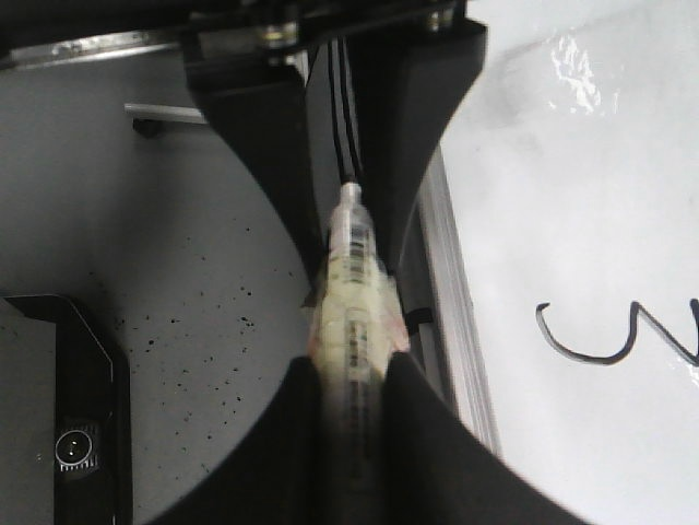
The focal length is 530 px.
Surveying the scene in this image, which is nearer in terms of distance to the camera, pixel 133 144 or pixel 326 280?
pixel 326 280

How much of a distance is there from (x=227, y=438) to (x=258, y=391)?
101 millimetres

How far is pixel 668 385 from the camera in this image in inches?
9.31

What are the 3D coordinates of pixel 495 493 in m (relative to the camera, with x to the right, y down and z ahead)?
(0.017, 0.030, 0.067)

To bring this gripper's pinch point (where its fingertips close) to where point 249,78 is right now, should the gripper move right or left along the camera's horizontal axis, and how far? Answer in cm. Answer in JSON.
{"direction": "left", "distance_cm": 2.2}

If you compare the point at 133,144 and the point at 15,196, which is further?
the point at 133,144

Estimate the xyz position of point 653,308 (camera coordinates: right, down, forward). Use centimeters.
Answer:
(13.7, 2.6, 24.6)

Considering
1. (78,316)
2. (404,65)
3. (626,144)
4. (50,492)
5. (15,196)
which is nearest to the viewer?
(404,65)

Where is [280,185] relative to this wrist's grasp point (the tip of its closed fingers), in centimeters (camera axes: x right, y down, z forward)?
(-1.9, -4.8, 1.2)

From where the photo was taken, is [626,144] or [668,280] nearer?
[668,280]

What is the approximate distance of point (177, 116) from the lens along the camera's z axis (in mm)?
1183

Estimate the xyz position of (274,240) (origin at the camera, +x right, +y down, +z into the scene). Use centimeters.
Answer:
(-17.5, -2.4, 117.8)

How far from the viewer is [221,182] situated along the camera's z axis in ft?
3.936

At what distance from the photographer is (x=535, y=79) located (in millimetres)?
302

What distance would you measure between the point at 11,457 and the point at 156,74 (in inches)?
35.40

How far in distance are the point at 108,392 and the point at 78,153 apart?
0.543 meters

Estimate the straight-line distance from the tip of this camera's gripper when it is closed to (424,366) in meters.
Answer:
0.309

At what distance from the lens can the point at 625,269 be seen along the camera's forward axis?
25.6 cm

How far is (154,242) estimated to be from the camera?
1.115 metres

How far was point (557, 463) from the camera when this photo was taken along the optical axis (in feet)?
0.841

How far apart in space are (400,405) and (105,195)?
1168 millimetres

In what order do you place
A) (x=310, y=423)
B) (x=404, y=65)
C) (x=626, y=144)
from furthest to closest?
1. (x=626, y=144)
2. (x=404, y=65)
3. (x=310, y=423)

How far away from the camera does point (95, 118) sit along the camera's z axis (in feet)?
3.868

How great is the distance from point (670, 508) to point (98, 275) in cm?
105.1

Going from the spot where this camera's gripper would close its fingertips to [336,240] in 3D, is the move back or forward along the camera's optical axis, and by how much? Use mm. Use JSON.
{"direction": "forward", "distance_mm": 29}

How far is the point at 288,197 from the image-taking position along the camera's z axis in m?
0.133

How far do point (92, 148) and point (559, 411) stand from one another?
114.9 cm
